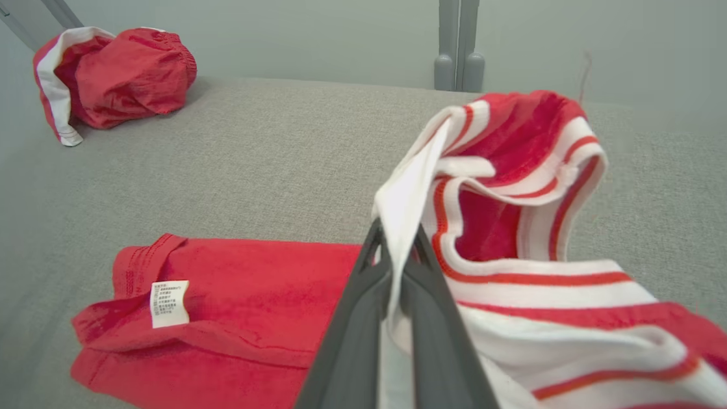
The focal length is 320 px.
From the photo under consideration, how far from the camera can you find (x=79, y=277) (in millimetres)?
295

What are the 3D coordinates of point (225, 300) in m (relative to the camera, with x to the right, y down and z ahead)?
(-0.101, 0.070, 0.241)

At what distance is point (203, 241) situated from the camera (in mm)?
277

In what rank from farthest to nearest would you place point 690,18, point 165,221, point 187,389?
point 690,18
point 165,221
point 187,389

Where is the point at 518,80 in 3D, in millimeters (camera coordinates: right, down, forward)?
(322, -257, 637)

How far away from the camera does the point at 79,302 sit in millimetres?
280

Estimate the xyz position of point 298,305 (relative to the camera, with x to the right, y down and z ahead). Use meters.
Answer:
(-0.046, 0.072, 0.233)

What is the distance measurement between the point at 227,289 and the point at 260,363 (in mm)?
61

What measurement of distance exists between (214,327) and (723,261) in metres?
0.368

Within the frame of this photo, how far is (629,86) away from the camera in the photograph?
22.30 inches

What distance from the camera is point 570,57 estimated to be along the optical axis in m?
0.567

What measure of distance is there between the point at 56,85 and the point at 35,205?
0.150 m

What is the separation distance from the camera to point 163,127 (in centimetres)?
41.4

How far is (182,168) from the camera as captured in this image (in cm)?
35.8

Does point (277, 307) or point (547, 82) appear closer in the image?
point (277, 307)

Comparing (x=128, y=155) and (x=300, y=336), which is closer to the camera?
(x=300, y=336)

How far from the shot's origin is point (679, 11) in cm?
44.4

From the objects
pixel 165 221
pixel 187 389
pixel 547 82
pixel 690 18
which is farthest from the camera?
pixel 547 82

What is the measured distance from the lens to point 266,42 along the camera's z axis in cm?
73.7

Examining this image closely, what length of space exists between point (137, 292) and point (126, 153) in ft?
0.729

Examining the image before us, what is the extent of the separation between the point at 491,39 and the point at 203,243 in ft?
1.988

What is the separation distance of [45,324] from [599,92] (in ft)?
2.851

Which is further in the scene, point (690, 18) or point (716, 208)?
point (690, 18)
